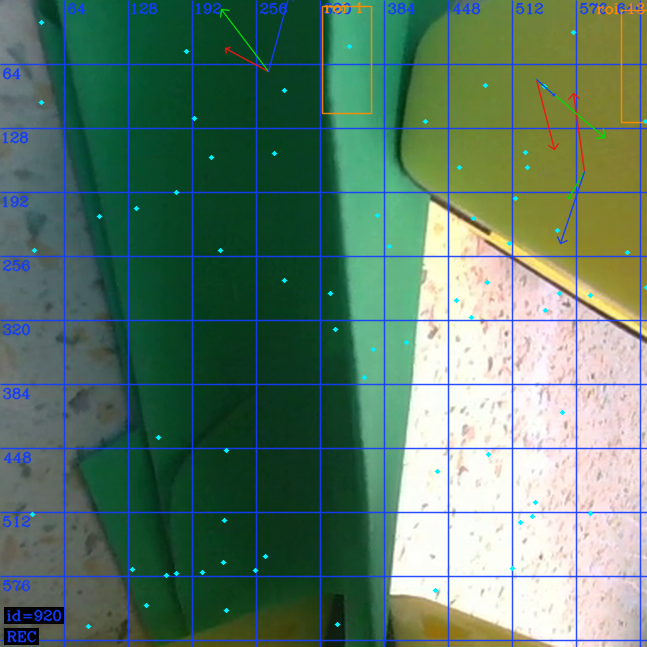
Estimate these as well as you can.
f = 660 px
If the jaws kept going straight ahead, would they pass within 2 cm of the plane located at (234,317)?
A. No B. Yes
A

